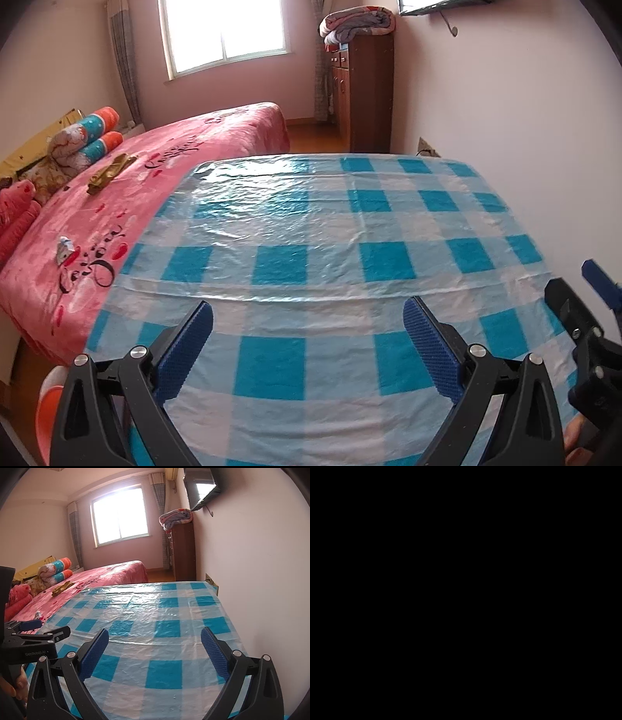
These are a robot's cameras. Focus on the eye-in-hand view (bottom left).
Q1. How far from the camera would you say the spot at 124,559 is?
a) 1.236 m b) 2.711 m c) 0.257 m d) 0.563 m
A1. b

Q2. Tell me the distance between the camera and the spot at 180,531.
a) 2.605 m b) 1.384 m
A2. b

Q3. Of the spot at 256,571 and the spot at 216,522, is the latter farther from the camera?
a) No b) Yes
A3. b

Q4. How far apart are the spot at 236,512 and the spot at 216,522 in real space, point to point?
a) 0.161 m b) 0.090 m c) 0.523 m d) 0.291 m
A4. d

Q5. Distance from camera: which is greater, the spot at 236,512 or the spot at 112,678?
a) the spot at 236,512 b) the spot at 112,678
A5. a

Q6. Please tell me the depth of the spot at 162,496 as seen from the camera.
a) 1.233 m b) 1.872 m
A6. b

